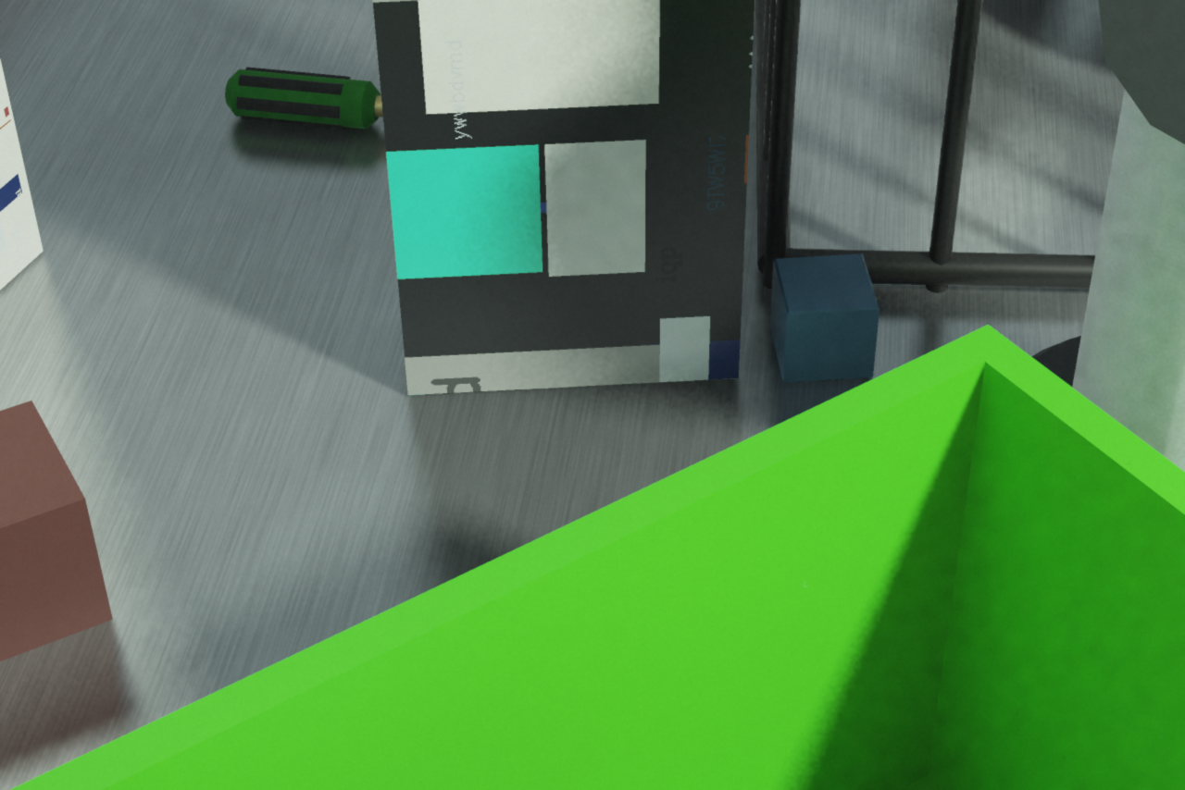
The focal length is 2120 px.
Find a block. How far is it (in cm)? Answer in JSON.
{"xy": [824, 317], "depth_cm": 55.7}
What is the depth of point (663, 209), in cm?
53.4
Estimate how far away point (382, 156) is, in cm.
65.7
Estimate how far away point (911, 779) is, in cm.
46.1
